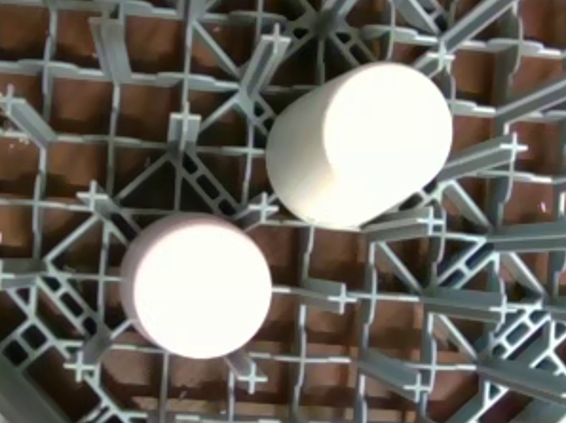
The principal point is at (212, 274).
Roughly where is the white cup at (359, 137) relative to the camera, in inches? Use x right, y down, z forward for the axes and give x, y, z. (2.4, -2.3, 10.1)
